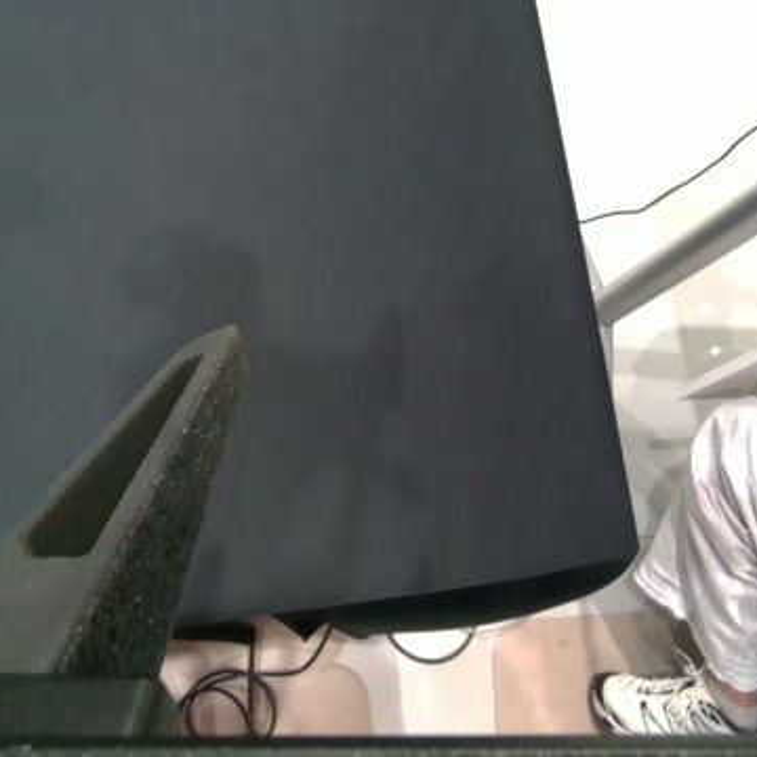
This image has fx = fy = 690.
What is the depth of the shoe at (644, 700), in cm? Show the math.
Physical span ≈ 18.3 cm
Endpoints: (591, 700), (711, 700)
Span in the image = 711 − 591 = 120 px
Depth = focal length × physical span / span in the image = 690 × 18.3 / 120 = 105.2 cm
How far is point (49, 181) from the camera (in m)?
0.332
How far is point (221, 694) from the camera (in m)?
0.921
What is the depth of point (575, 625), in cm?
110.8
